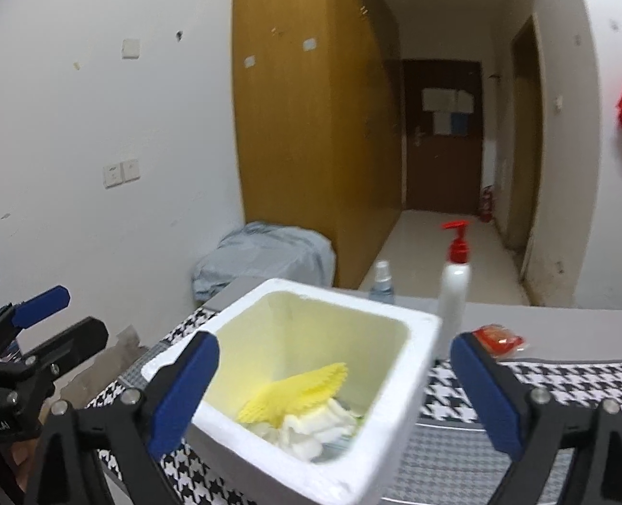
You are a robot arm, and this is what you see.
The image puts the small spray bottle at (381,285) at a depth of 41 cm.
In the depth comparison of the desk at (481,464) and the red packet at (498,336), the closer one is the desk.
distance from the small spray bottle at (381,285) to the spot at (95,222) is roughly 103 cm
Of the yellow sponge at (295,391) and the foam box at (383,422), the lower depth value goes to the foam box.
For the crumpled white cloth at (312,428) versus the pump bottle at (453,299), closer to the camera is the crumpled white cloth.
Between the spot at (307,247) and the spot at (95,222), the lens is nearest to the spot at (95,222).
